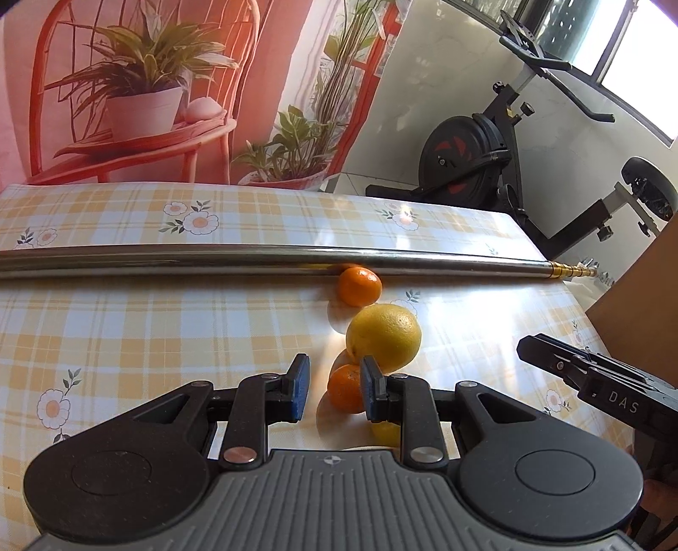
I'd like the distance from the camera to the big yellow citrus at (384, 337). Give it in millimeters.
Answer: 225 mm, roughly.
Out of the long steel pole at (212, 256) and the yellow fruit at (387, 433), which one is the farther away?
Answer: The long steel pole lies farther out.
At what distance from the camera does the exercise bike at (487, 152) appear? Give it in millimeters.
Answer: 1002 mm.
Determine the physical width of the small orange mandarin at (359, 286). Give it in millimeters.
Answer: It measures about 42 mm.
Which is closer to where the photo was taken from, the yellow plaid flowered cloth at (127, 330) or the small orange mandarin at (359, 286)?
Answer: It looks like the yellow plaid flowered cloth is nearer.
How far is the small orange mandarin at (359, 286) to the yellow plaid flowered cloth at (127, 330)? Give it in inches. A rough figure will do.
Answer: They're about 8 in apart.
